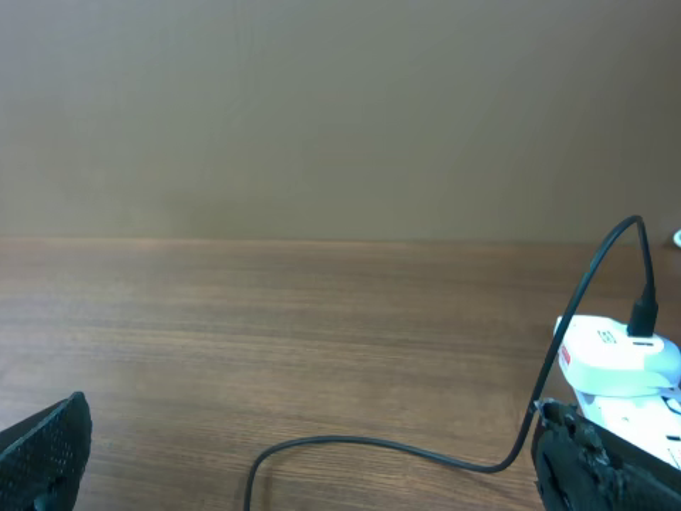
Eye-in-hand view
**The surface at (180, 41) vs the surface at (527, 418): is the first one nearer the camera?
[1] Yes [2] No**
2

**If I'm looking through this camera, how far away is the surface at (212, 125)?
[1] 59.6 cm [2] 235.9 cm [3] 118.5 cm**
1

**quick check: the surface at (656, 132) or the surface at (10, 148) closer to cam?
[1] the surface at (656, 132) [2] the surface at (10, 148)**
1

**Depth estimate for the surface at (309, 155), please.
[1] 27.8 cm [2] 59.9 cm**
2

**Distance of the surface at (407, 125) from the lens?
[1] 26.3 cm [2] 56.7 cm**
2

